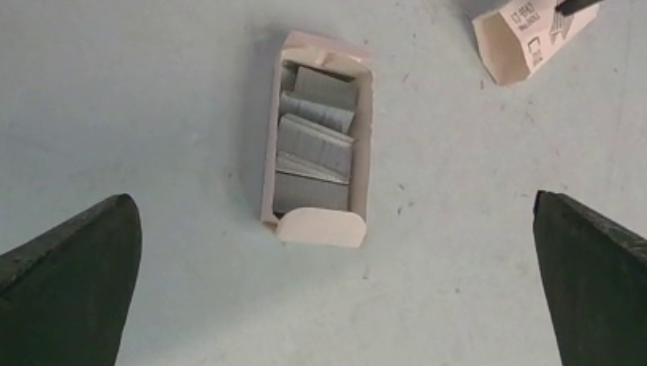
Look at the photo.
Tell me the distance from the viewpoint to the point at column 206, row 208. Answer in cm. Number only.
20.9
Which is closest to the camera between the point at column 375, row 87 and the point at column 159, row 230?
point at column 159, row 230
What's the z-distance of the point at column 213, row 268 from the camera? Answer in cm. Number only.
20.7
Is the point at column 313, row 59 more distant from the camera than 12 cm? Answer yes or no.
yes
